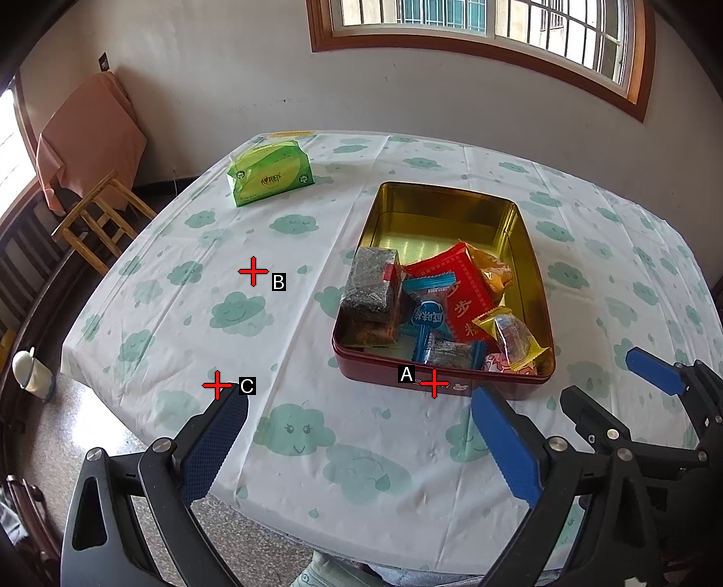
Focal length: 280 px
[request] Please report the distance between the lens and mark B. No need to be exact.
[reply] approximately 31 centimeters
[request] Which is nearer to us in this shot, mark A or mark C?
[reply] mark A
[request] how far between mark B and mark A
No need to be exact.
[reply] approximately 24 centimeters
